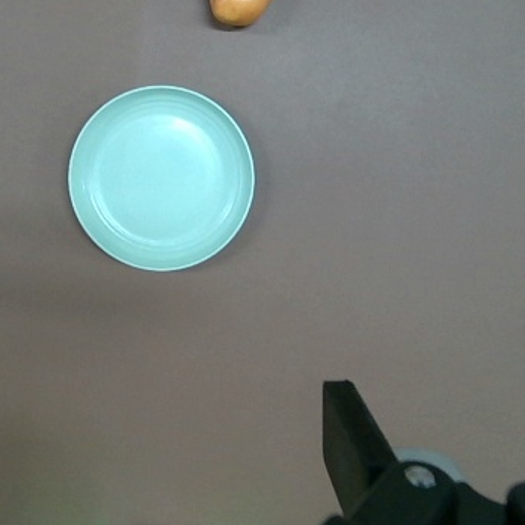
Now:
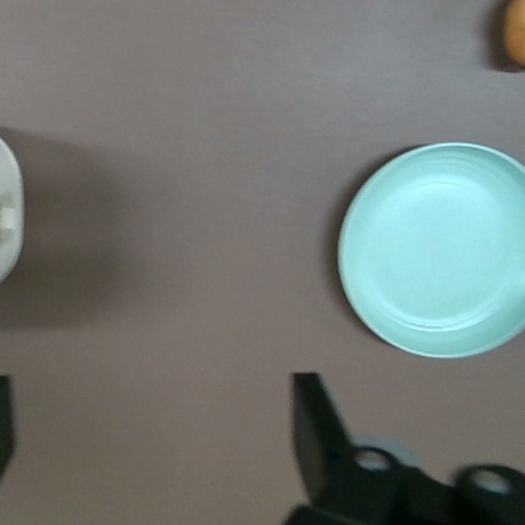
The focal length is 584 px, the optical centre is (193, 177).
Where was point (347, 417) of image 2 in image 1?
[86, 323]
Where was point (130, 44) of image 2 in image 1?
out of view
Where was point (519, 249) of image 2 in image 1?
[226, 181]
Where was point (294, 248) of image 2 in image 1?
[40, 174]
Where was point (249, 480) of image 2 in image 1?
[2, 376]
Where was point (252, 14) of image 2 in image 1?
out of view
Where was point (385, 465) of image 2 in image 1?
on the gripper
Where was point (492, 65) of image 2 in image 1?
[207, 24]
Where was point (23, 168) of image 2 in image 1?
out of view
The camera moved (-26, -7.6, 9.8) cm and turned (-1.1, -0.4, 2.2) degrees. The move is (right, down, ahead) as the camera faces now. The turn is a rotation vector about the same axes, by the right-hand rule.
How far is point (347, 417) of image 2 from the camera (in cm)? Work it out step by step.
Same point in image 1: (86, 323)
Lens distortion: small
With the camera's turn undone = (86, 323) rotated by (1.1, 0.4, -2.2) degrees = (96, 315)
Shift in x = 96 - 347 = -251 px
Pixels from centre = 96 - 193 = -97 px
Depth = (focal length * move right - pixels from centre * move ahead) / shift = (584 * (-26) - (-97) * 9.8) / (-251) = (-15184 - (-950.6)) / (-251) = -14233.4 / (-251) = 56.7 cm
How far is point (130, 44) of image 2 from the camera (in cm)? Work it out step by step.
Same point in image 1: out of view, so can't triangulate
Depth: about 53.3 cm
